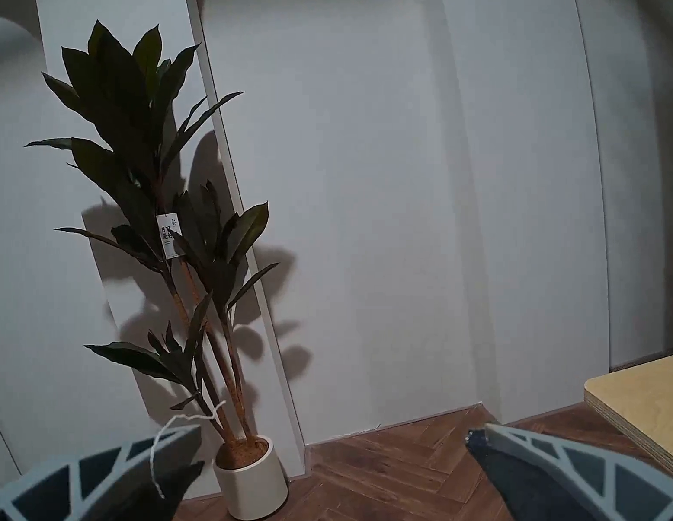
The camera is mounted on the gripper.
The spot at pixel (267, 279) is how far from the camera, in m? 1.608 metres
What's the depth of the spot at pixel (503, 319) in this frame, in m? 1.505 metres
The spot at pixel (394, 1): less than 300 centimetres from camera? yes
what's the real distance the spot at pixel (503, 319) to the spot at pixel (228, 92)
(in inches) 50.6 inches
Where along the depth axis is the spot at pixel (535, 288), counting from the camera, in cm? 149.8 centimetres
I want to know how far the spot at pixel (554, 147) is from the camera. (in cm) 143.5 centimetres
